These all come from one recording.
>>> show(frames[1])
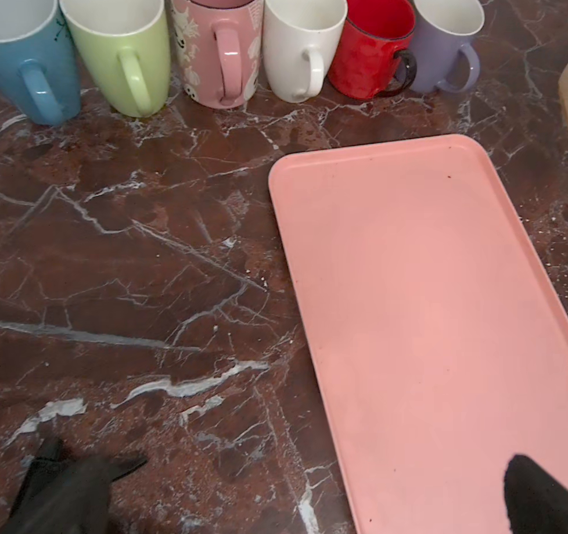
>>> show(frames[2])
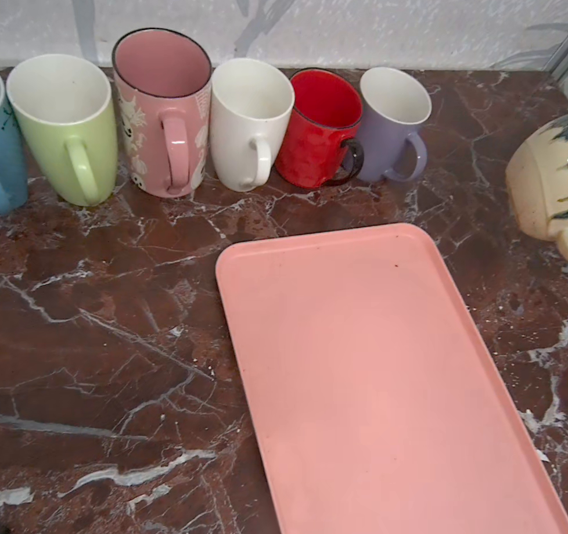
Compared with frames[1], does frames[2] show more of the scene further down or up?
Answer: Up
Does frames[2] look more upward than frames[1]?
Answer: Yes
